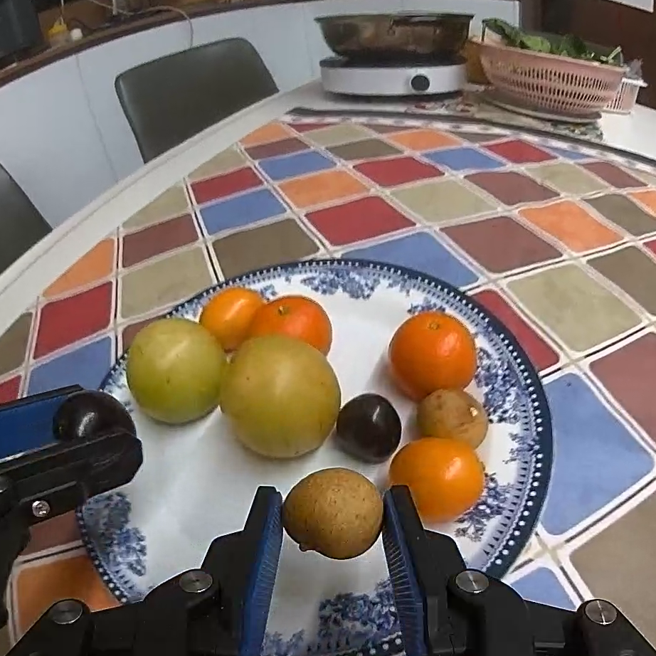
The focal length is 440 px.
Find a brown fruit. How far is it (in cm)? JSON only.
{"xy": [450, 413], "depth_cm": 16.3}
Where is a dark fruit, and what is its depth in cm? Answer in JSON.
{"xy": [366, 422], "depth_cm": 17.0}
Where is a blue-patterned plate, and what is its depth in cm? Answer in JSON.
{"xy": [145, 531], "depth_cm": 16.1}
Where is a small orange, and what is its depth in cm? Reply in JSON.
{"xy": [441, 474], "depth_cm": 14.4}
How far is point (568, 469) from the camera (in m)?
0.166
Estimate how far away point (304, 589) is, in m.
0.143
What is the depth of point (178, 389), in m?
0.182
